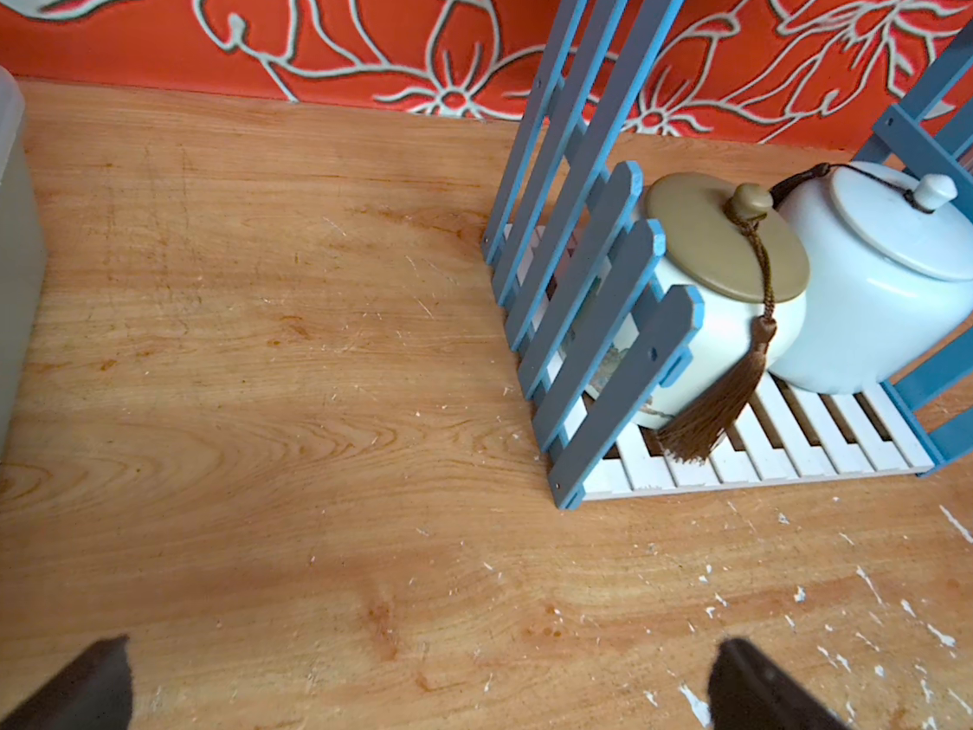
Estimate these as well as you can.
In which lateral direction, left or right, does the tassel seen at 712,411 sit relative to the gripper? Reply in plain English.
From the hand's current position, the tassel seen at 712,411 is to the right.
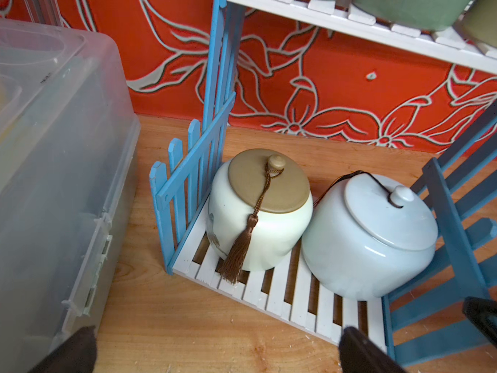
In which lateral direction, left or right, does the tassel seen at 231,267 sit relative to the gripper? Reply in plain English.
From the hand's current position, the tassel seen at 231,267 is to the right.
